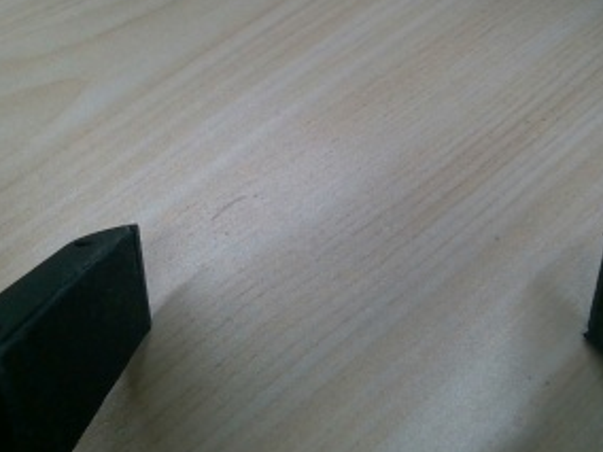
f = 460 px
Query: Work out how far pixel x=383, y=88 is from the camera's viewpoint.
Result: 5.0 in
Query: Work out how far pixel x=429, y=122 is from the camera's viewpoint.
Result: 4.7 in
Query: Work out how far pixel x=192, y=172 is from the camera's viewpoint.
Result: 4.6 in
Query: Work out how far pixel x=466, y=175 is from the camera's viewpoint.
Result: 4.5 in
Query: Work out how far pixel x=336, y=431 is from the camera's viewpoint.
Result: 3.6 in
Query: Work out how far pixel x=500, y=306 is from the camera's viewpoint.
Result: 3.9 in
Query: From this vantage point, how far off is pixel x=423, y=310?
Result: 3.9 in
